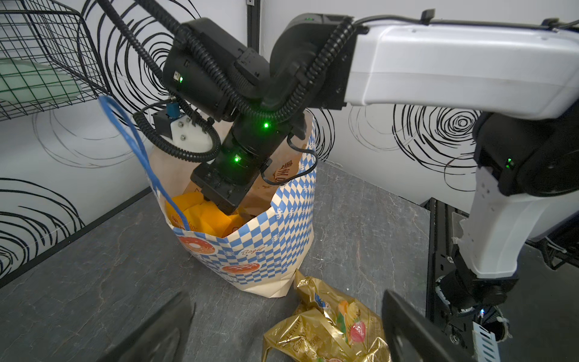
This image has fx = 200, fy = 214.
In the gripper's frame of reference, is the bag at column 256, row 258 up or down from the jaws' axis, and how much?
The up/down offset of the bag at column 256, row 258 from the tool axis, in the gripper's frame, is 12.0 centimeters down.
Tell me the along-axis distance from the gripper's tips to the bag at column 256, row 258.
Close to 14.3 centimeters.
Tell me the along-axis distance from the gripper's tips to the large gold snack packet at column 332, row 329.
Close to 11.7 centimeters.
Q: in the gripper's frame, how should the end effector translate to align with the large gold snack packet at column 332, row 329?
About 7.0 centimeters to the right and 23.0 centimeters down.
